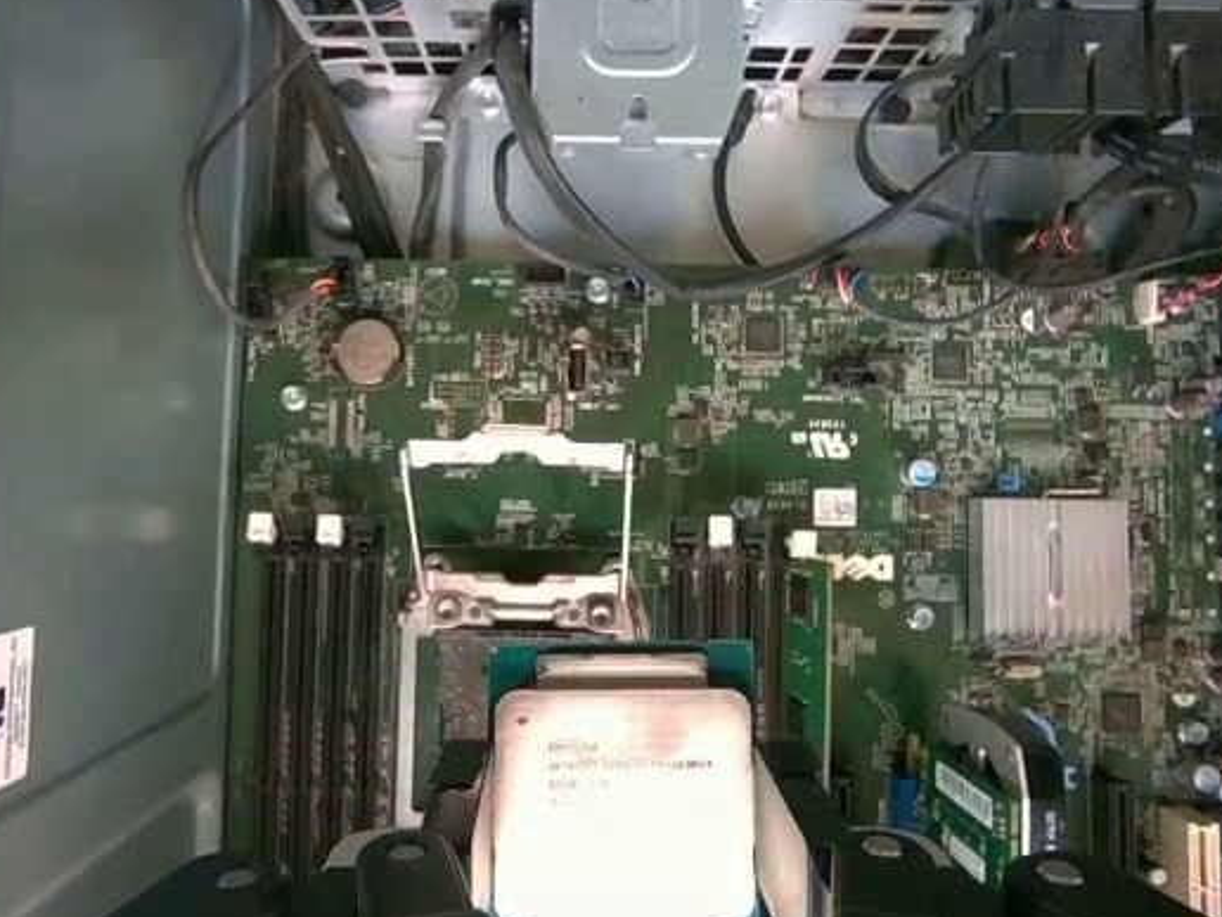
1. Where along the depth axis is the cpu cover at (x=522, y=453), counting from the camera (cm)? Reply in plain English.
The cpu cover at (x=522, y=453) sits 28.8 centimetres from the camera.
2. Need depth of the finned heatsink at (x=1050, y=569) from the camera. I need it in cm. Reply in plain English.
Seen from the camera, the finned heatsink at (x=1050, y=569) lies at a depth of 27.7 centimetres.
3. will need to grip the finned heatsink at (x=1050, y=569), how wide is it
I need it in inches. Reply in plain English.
Edge to edge, the finned heatsink at (x=1050, y=569) spans 1.8 inches.
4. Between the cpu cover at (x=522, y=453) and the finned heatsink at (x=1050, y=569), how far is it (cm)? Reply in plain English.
The distance from the finned heatsink at (x=1050, y=569) to the cpu cover at (x=522, y=453) is 16.1 centimetres.
